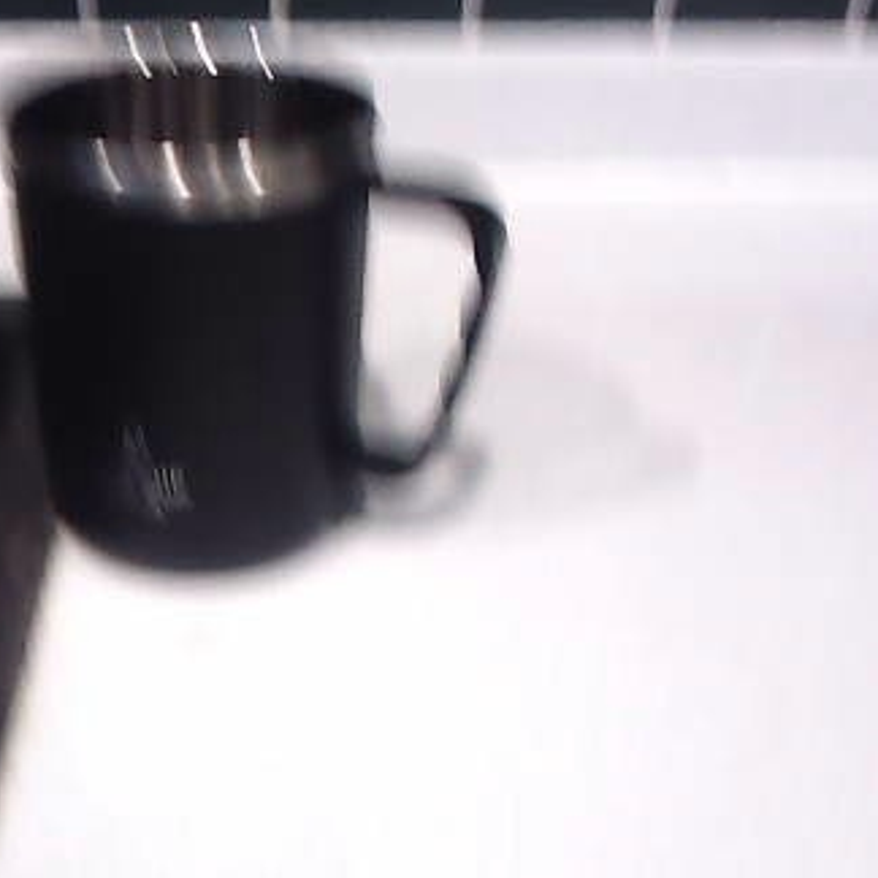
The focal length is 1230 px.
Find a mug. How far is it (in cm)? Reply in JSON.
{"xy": [193, 315], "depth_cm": 26.3}
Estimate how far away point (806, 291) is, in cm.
44.1
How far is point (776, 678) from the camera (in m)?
0.284
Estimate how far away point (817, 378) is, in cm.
39.1
